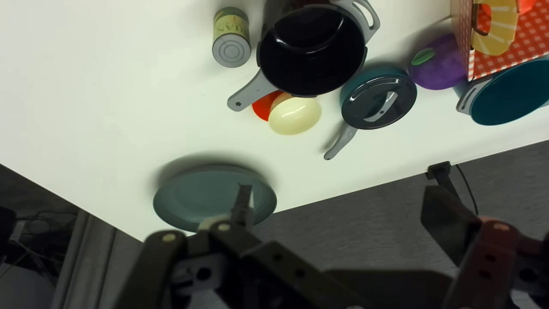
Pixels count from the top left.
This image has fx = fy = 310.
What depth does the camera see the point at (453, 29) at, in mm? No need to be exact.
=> About 405 mm.
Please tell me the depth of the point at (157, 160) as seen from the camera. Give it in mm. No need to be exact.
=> It's roughly 577 mm from the lens.
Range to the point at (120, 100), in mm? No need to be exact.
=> Its depth is about 461 mm.
